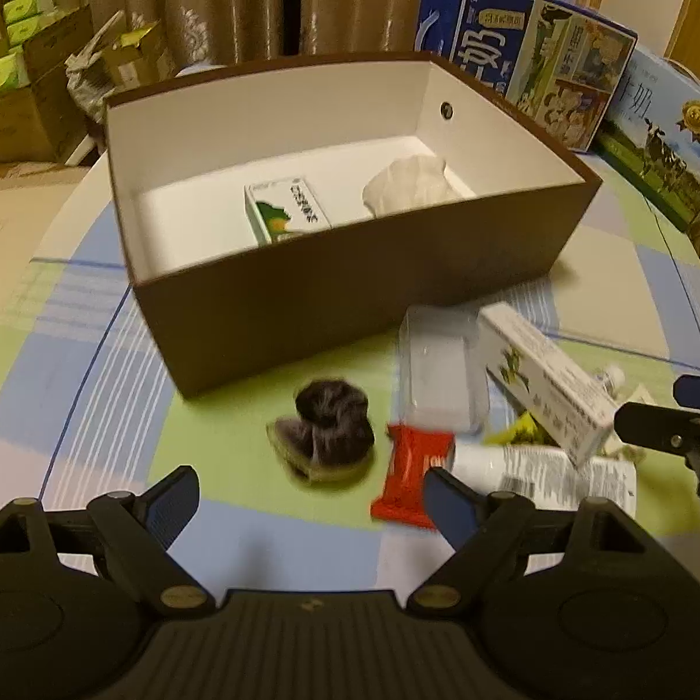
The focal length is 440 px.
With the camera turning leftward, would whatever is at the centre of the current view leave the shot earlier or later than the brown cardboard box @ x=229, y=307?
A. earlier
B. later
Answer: A
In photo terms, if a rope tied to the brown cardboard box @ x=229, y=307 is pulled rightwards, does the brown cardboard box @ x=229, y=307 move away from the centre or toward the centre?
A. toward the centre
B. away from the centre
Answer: A
